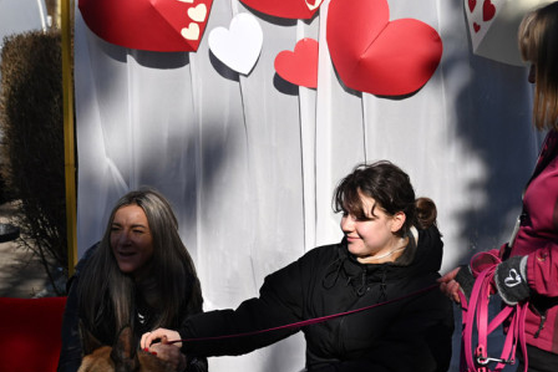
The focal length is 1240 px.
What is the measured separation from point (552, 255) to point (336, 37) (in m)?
2.16

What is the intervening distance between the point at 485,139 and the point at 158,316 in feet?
4.90

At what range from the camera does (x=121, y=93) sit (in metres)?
5.62

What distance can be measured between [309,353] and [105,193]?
147 centimetres

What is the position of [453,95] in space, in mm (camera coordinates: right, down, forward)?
(712, -368, 5070)

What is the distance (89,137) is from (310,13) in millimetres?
1188

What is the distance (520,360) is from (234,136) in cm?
231

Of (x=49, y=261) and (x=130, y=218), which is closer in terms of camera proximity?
(x=130, y=218)

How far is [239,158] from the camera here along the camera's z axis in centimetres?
544

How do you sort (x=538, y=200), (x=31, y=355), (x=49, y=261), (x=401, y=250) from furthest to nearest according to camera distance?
(x=49, y=261)
(x=31, y=355)
(x=401, y=250)
(x=538, y=200)

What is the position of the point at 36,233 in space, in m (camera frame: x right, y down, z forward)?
(-1.50, 0.29, 7.67)

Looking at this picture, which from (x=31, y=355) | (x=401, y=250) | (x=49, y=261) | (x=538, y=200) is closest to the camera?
(x=538, y=200)

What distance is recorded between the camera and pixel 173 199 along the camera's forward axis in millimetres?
5596

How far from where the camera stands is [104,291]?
4.64m

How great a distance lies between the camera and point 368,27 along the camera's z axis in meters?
5.16

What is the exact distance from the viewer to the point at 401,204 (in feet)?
14.3

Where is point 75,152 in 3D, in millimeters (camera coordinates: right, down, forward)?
(-946, -155, 5768)

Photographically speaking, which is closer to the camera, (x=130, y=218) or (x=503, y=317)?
(x=503, y=317)

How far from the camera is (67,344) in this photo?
4614mm

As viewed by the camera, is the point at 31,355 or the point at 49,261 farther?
the point at 49,261

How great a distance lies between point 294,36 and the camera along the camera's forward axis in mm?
5312

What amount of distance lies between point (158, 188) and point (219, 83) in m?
0.56

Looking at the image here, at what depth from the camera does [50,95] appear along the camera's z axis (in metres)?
7.66
